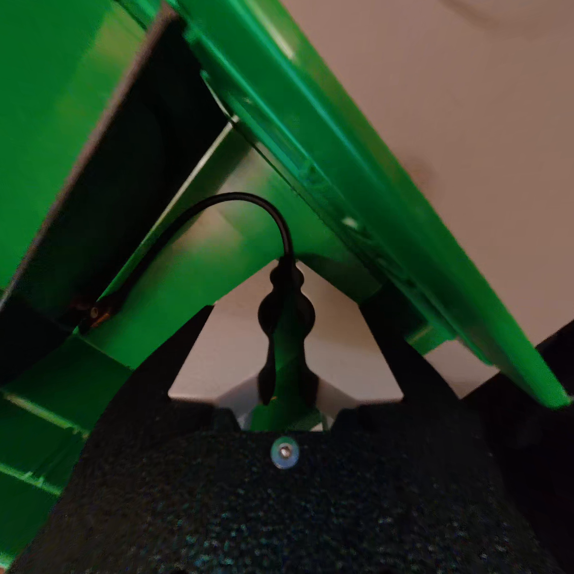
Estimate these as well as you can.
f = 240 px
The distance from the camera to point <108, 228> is 3.9 inches.
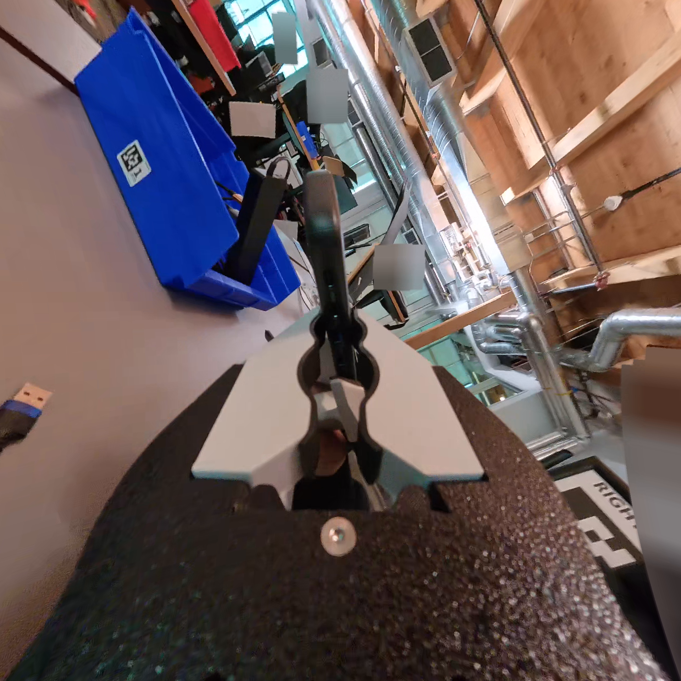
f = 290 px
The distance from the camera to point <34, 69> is 10.7 inches.
